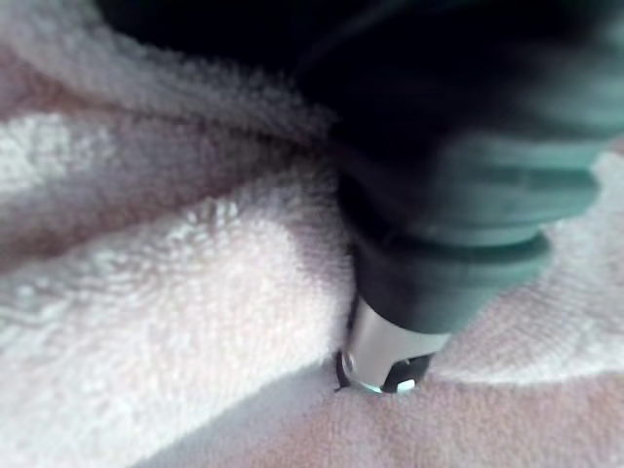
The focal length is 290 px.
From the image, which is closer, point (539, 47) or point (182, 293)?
point (539, 47)

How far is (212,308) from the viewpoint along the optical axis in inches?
3.07

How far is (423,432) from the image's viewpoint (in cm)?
9.2

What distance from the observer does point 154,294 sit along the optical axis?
2.89 inches

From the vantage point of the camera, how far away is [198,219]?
0.077 metres

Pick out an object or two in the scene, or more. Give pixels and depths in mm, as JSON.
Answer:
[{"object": "pink cloth", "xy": [146, 293], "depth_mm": 73}]

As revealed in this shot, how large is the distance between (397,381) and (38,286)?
9.7cm

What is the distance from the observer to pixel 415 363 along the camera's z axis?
0.281 feet

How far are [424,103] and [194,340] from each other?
8.1cm

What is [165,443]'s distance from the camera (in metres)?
0.081

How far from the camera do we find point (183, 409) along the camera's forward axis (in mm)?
81

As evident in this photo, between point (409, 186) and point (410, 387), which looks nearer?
point (409, 186)

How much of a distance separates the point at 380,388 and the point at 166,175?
9.0 cm

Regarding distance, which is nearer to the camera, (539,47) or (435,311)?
(539,47)

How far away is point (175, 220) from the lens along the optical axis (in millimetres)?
78

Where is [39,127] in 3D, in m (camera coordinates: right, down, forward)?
(-0.069, -0.029, 0.072)

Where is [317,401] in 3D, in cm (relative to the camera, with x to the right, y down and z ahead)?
(-0.1, 5.2, 9.8)

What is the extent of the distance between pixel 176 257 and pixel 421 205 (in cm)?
6.2
